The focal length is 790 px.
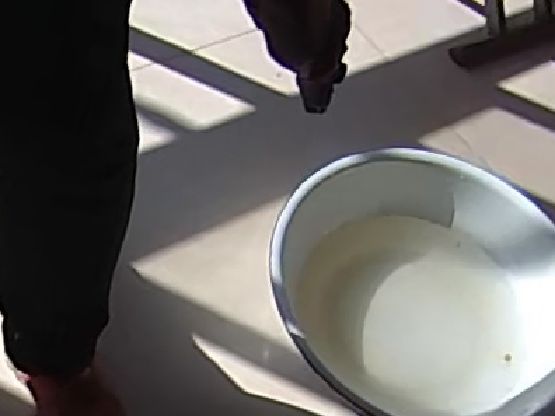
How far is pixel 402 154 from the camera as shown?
107.7 centimetres

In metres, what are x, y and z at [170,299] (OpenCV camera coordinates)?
(-0.138, 0.117, 1.002)

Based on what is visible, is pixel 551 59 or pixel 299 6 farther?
pixel 551 59

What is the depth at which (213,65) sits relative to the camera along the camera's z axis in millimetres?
1261

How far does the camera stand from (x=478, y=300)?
1060 millimetres

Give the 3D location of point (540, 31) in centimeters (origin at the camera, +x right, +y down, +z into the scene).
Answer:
(47.7, -32.0, 146.7)

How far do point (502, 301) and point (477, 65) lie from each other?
515mm

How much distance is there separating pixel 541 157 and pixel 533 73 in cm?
17.1

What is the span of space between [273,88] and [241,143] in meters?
0.103

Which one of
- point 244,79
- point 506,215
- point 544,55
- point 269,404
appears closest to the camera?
point 269,404

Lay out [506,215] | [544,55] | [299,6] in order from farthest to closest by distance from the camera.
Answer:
[544,55] → [506,215] → [299,6]

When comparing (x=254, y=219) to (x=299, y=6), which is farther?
(x=254, y=219)

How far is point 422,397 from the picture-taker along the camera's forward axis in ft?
3.438

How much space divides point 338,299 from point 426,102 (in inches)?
19.01

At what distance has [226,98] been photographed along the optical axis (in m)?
1.231

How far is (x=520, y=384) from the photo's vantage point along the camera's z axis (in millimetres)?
971

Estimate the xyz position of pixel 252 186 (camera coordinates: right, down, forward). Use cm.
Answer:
(-3.8, -3.2, 120.4)

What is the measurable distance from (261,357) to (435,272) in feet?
0.911

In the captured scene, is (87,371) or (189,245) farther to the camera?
(189,245)

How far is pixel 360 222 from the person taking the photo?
1060 millimetres

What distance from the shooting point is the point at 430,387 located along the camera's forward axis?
1048mm

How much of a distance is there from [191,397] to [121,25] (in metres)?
0.501

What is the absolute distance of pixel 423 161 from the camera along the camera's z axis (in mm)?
1092
